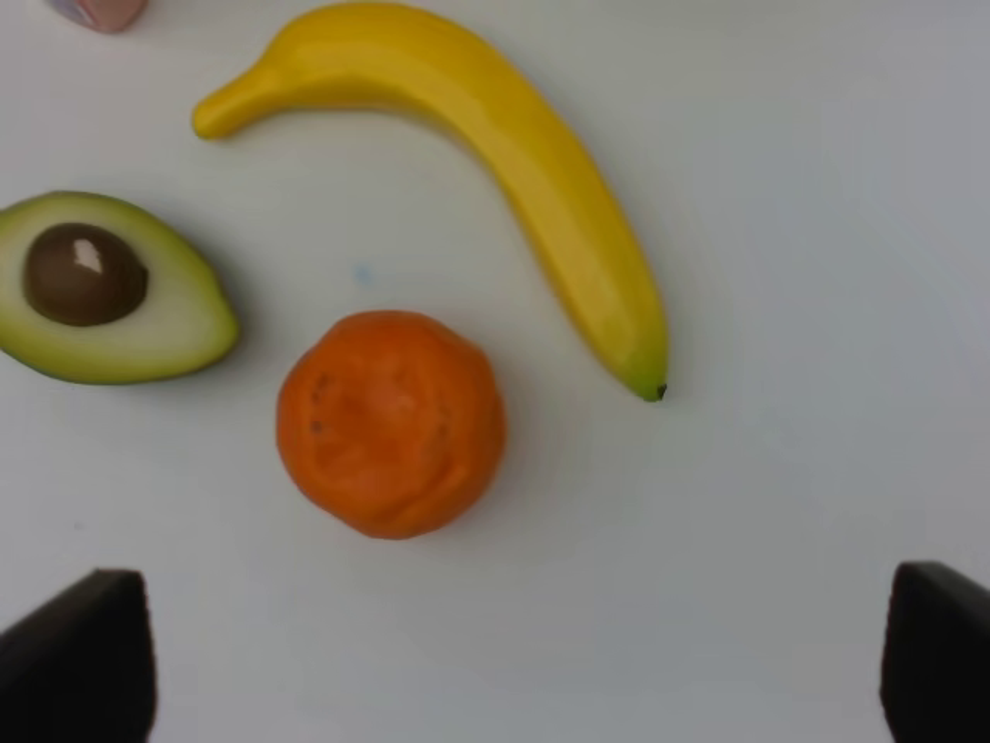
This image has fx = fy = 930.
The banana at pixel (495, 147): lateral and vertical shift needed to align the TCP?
Move 0.1 in left and 1.0 in up to align with the banana at pixel (495, 147).

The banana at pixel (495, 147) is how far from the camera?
Somewhere near 12.5 in.

